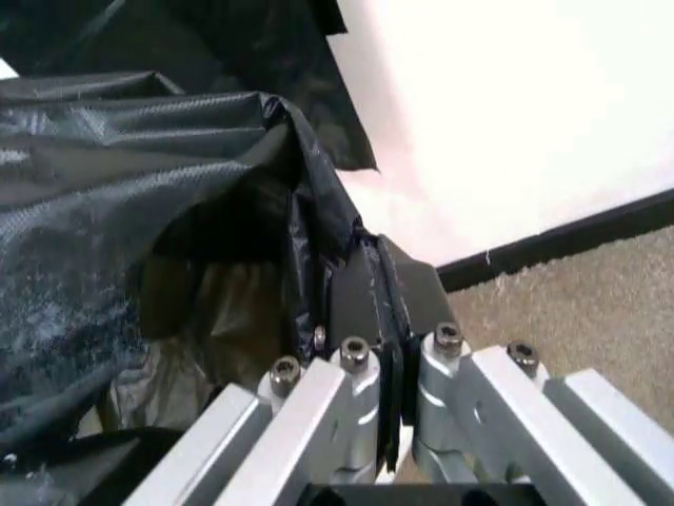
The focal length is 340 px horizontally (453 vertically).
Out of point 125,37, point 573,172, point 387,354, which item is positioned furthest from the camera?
point 573,172

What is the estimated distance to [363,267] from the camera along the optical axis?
0.12 m

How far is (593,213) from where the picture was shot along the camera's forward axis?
48.2 centimetres

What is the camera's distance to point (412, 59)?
1.221 feet

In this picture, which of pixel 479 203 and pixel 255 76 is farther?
pixel 479 203

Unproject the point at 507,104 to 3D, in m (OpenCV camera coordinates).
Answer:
(0.200, -0.131, 0.395)

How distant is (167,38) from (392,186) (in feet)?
0.97

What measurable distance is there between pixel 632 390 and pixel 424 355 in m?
0.50

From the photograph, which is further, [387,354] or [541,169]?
[541,169]

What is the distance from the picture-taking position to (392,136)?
0.43 metres

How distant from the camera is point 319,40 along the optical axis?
1.013 ft

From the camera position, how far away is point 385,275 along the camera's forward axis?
0.12 metres

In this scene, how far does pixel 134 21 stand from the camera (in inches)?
12.43

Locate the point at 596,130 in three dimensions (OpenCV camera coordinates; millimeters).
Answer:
(312, -112, 405)

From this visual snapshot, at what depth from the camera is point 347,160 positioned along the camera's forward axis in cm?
39.7

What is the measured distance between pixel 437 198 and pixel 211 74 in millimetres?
315

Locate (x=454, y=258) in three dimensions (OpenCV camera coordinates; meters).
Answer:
(0.195, 0.004, 0.560)

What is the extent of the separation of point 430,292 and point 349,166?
1.008 ft

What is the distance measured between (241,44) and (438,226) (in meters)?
0.33

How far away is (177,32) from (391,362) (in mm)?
339

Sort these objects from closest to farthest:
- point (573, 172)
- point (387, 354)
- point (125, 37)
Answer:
point (387, 354)
point (125, 37)
point (573, 172)

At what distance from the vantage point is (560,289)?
0.51 m
